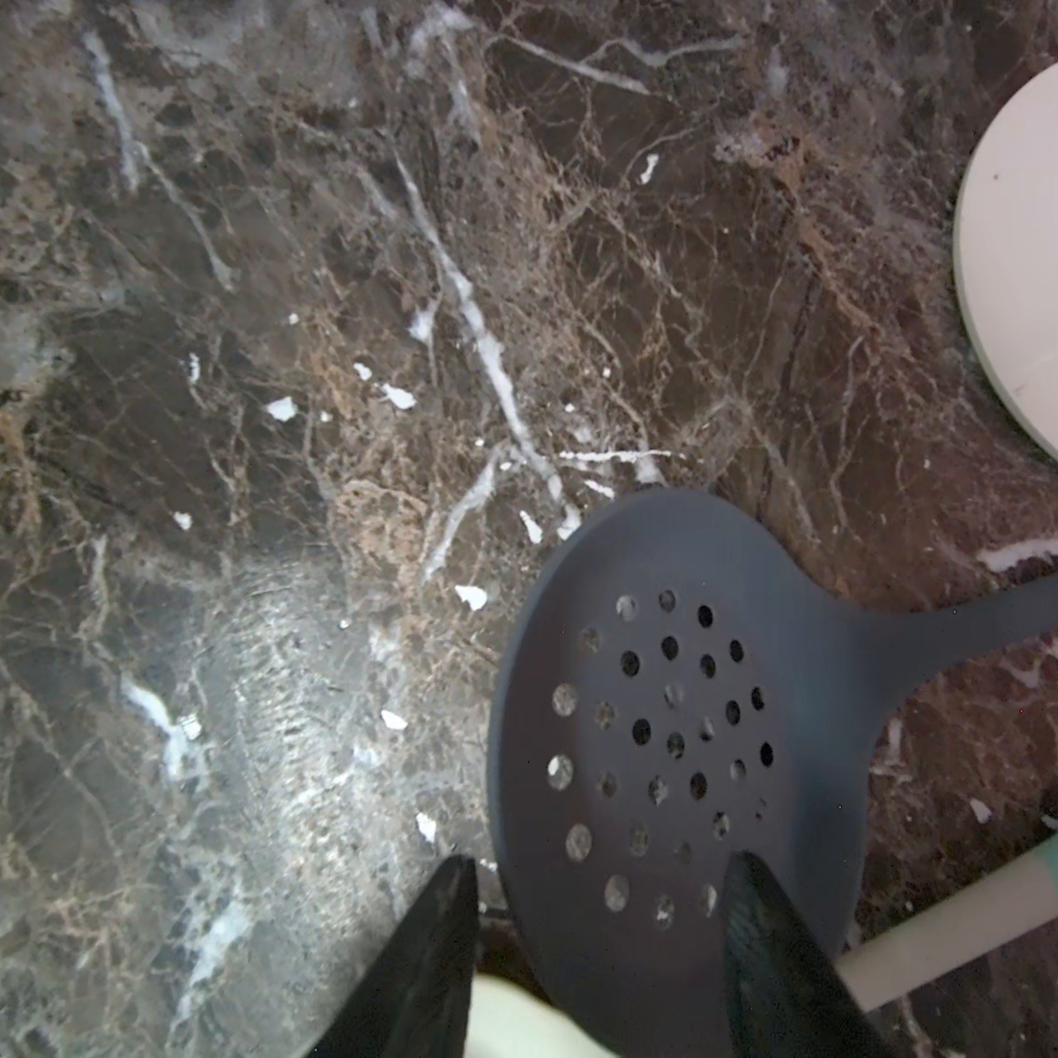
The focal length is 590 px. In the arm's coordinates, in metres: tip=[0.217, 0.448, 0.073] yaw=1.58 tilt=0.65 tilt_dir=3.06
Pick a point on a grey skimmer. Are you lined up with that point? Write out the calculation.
Grey skimmer: at (658, 733)
Spot straight below the gripper: (593, 860)
Error right in the picture ~ 0.013 m
Error up in the picture ~ 0.020 m
Picture right, in the arm's axes = (cos(yaw), sin(yaw)) = (cos(1.58), sin(1.58)) = (-0.009, 1.000)
Picture up, in the arm's axes = (-sin(yaw), cos(yaw)) = (-1.000, -0.009)
Move = error right * picture right + error up * picture up = 0.013 * (-0.009, 1.000) + 0.020 * (-1.000, -0.009) = (-0.020, 0.013) m
Target = tip + move = (0.217, 0.448) + (-0.020, 0.013) = (0.197, 0.461) m
Distance to move = sqrt((-0.020)**2 + 0.013**2) = 0.024 m
Lined up (within 0.02 m)? 0.024 >= 0.02, so no
